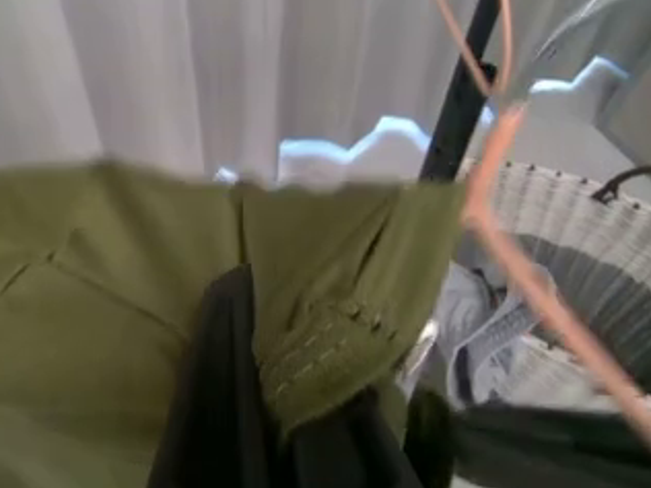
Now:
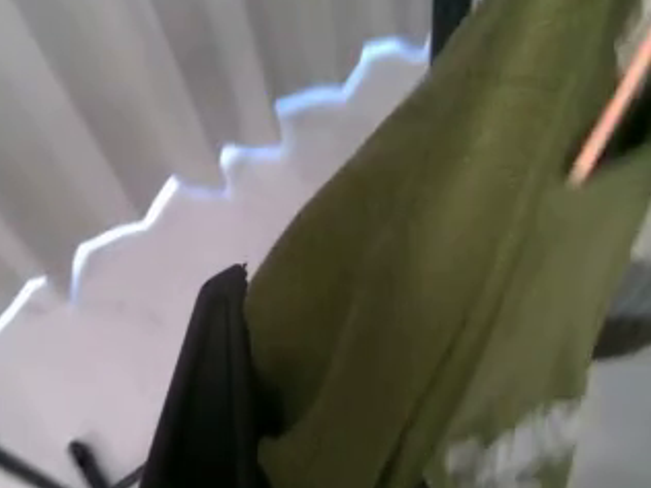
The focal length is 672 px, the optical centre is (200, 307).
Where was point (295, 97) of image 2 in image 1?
[302, 145]
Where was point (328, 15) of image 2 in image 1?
[357, 79]
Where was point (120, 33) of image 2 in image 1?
[151, 34]
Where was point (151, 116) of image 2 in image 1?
[158, 118]
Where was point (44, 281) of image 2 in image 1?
hidden
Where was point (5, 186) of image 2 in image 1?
out of view
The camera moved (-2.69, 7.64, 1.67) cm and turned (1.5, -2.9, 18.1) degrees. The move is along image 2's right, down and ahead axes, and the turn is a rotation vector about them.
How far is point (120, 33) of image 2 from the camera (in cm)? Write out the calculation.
Match in image 1: (151, 34)
Lens distortion: small
Corrected for the turn = (151, 34) rotated by (-1.5, 2.9, -18.1) degrees = (107, 78)
Disparity in y = 78 - 33 = 45 px
Pixels from centre = 78 - 307 = -229 px
Depth = (focal length * move down - pixels from centre * move ahead) / disparity = (672 * 7.64 - (-229) * 1.67) / 45 = (5134.08 - (-382.43)) / 45 = 5516.51 / 45 = 122.6 cm
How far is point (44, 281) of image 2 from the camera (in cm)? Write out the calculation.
Match in image 1: hidden, so can't triangulate
Depth: about 143.9 cm
